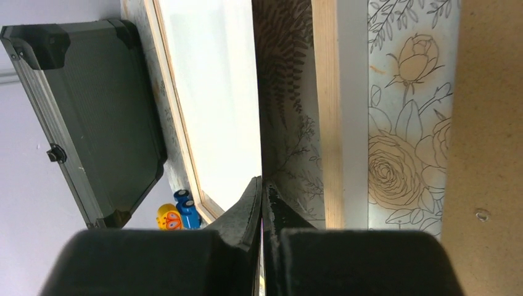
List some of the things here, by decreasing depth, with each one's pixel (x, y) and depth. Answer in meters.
1. blue toy: [190, 219], 0.527 m
2. yellow toy: [168, 217], 0.514 m
3. black case: [87, 86], 0.387 m
4. wooden frame: [217, 157], 0.352 m
5. wooden frame: [340, 31], 0.115 m

